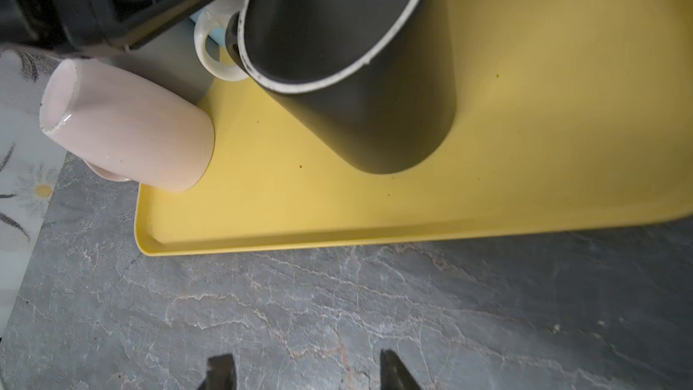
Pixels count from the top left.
Would the gripper be moving toward the yellow tray at <574, 145> if it shifted to the right? Reply YES or NO.
Answer:
YES
Horizontally in the image, which side of the mug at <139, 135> is the gripper on?
Answer:
right
Would carrying the yellow tray at <574, 145> to the mug move it farther from the camera or closer to the camera?
Answer:
farther
Should the gripper move down or up in the image if it needs to back off from the yellow tray at <574, 145>?
Answer:
down
